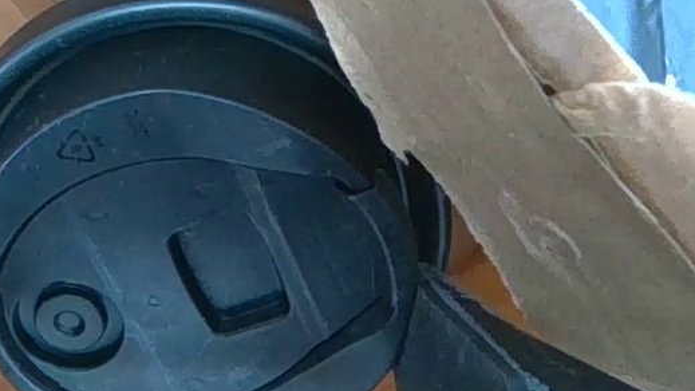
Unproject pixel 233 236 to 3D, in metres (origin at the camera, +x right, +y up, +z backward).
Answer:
(-0.017, -0.006, -0.127)

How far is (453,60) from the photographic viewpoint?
0.112m

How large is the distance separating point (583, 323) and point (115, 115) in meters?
0.071

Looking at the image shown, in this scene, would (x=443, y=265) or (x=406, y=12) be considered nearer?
(x=406, y=12)

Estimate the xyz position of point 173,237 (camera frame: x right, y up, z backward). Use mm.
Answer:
(-26, -6, -126)

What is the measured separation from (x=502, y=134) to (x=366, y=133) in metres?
0.023

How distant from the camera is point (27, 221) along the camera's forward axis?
0.401 ft

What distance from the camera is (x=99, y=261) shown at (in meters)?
0.126

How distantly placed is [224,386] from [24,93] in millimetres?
55

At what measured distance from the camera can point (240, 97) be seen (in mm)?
119

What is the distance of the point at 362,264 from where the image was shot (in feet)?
0.425

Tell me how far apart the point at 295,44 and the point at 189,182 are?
26 millimetres

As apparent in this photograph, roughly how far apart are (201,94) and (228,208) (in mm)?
18

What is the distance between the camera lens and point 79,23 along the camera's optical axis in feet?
0.404

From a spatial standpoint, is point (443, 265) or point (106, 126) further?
point (443, 265)

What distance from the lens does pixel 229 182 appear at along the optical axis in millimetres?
123

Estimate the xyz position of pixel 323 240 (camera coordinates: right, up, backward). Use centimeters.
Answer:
(-0.4, -0.6, -12.8)

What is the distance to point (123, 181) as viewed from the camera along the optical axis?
0.398 ft

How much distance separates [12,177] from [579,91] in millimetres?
76

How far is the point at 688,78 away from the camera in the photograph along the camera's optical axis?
374 millimetres
